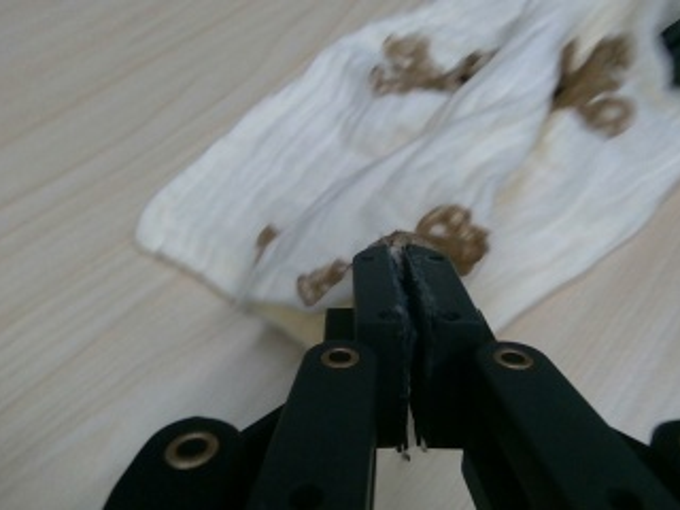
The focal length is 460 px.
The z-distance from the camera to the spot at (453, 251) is 16.3 centimetres.
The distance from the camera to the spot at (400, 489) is 14.6 centimetres.
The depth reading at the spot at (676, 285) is 17.6 centimetres.
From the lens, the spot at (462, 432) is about 7.9 centimetres away.
